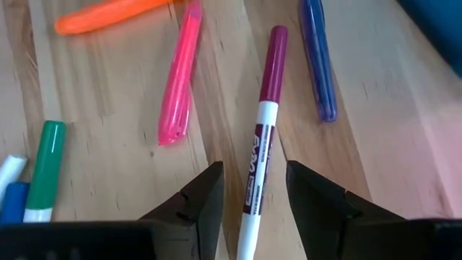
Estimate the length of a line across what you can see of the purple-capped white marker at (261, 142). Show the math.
Actual size ~ 1.0 cm
Edges: (254, 141), (271, 144)
Size in the image = sqrt((271 - 254)**2 + (144 - 141)**2) = 17 px
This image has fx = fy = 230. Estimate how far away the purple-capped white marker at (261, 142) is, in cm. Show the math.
Depth = focal length * actual size / size in the image = 230 * 1.0 / 17 = 13.5 cm
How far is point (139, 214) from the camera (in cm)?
13.1
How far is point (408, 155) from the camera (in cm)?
13.9
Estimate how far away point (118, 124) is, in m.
0.14
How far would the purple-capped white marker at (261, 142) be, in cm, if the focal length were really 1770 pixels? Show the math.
Depth = focal length * actual size / size in the image = 1770 * 1.0 / 17 = 104.1 cm
